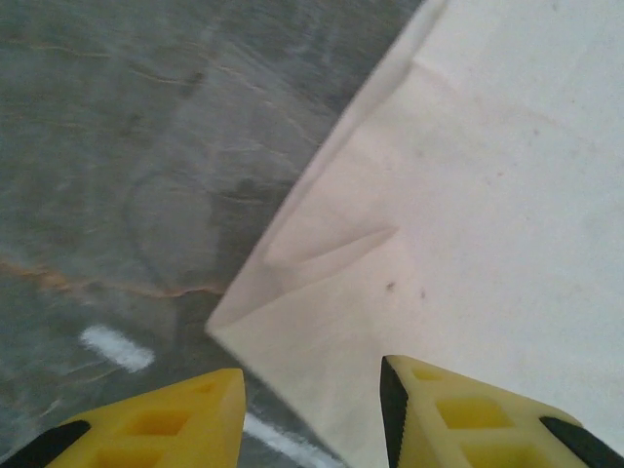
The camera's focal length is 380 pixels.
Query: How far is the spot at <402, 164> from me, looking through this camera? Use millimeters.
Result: 133 mm.
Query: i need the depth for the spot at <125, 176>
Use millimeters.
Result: 122 mm.
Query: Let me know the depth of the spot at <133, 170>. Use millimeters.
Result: 122 mm.
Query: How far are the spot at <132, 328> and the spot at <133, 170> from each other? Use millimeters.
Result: 51 mm.
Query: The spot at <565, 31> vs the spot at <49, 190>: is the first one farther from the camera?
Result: Yes.
